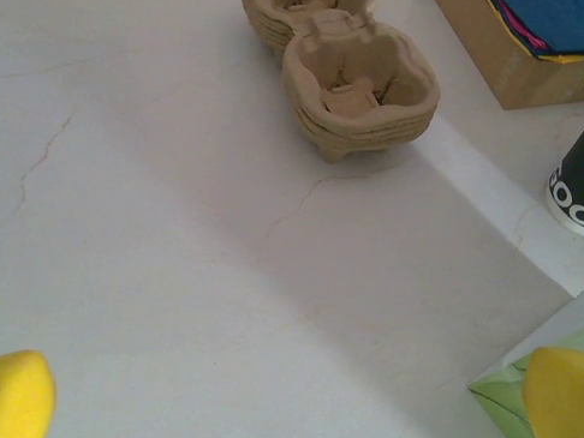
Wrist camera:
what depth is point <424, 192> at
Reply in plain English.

Point <424, 192> sits 37.4 cm from the camera.

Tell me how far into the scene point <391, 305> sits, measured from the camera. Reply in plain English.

The distance between the lens and point <391, 305> is 32.3 cm.

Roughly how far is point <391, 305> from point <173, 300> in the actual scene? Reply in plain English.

The distance from point <391, 305> to point <173, 300> is 14.5 cm.

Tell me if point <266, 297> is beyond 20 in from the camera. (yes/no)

no

